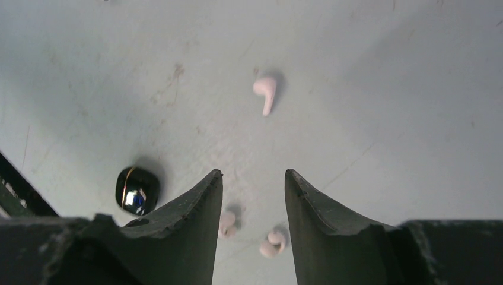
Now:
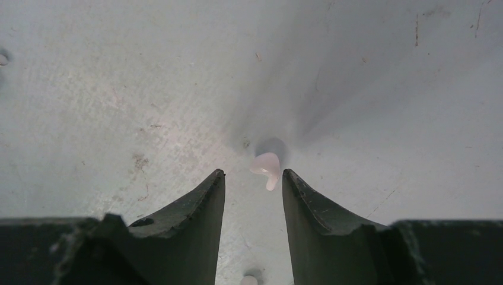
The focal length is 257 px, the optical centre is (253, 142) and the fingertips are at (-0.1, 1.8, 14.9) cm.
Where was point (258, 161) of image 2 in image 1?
[261, 81]
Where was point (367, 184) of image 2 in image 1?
[347, 133]
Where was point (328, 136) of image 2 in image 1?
[319, 76]
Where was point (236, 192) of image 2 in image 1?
[239, 113]
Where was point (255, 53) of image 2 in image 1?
out of view
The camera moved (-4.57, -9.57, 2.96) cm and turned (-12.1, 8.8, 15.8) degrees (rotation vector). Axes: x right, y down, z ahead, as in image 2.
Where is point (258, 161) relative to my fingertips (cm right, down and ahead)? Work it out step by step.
Match in image 1: (261, 81)
Lens distortion: small
Without the rotation = (261, 81) rotated by (12.1, -8.8, -15.8) degrees = (194, 25)
Disparity in y = 25 - 161 = -136 px
Pixels from centre = 25 - 142 = -117 px
Depth = (focal length · move down - pixels from centre · move ahead) / disparity = (257 · (-9.57) - (-117) · 2.96) / (-136) = (-2459.49 - (-346.32)) / (-136) = -2113.17 / (-136) = 15.5 cm
Right of the camera = (x - centre x) · depth / focal length = (258 - 253) · 15.5 / 257 = 0.3 cm
Down from the camera = (y - centre y) · depth / focal length = (161 - 142) · 15.5 / 257 = 1.1 cm
From the fingertips = (right, down, depth) - fingertips = (0.3, 1.1, 15.5) - (-0.1, 1.8, 14.9) = (0.4, -0.7, 0.6) cm
Would closing now pinch that exact spot? maybe
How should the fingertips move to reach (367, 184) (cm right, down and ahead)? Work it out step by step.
Match in image 1: (347, 133)
Lens distortion: small
Without the rotation = (347, 133) rotated by (12.1, -8.8, -15.8) degrees = (294, 59)
Disparity in y = 59 - 184 = -125 px
Pixels from centre = 59 - 142 = -83 px
Depth = (focal length · move down - pixels from centre · move ahead) / disparity = (257 · (-9.57) - (-83) · 2.96) / (-125) = (-2459.49 - (-245.68)) / (-125) = -2213.81 / (-125) = 17.7 cm
Right of the camera = (x - centre x) · depth / focal length = (367 - 253) · 17.7 / 257 = 7.9 cm
Down from the camera = (y - centre y) · depth / focal length = (184 - 142) · 17.7 / 257 = 2.9 cm
From the fingertips = (right, down, depth) - fingertips = (7.9, 2.9, 17.7) - (-0.1, 1.8, 14.9) = (8.0, 1.1, 2.8) cm
Would closing now pinch that exact spot? no
